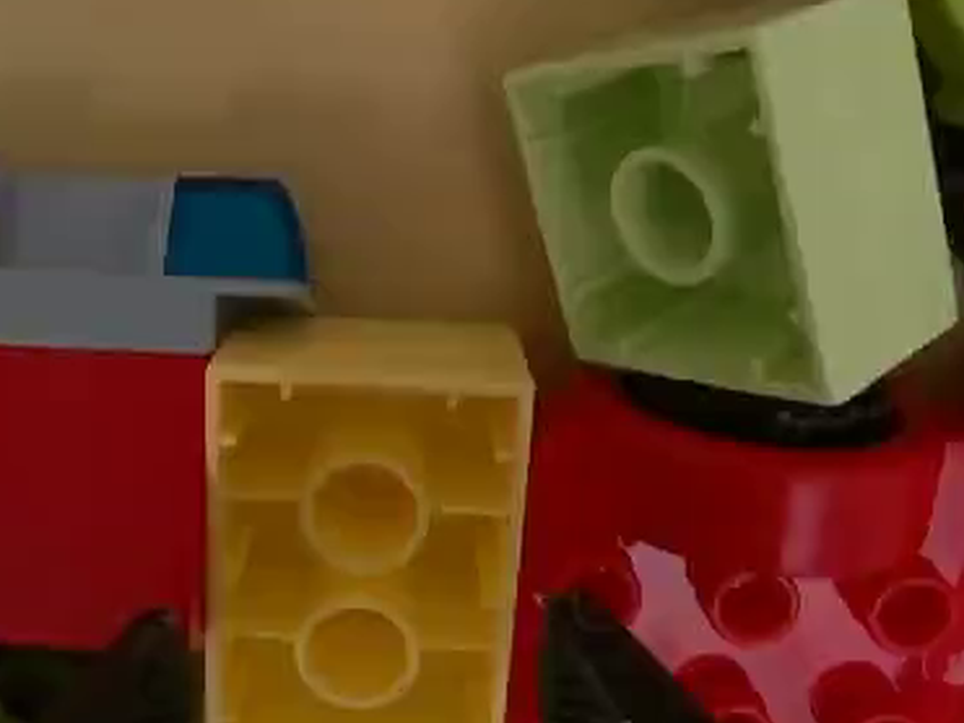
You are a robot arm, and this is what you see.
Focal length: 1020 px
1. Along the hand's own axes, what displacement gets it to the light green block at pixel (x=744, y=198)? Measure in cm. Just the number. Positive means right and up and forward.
3.2, 4.1, 1.1
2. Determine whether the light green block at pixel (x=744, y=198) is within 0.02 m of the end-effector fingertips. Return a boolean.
false
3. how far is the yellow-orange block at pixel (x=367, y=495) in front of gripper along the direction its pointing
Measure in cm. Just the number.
1.3
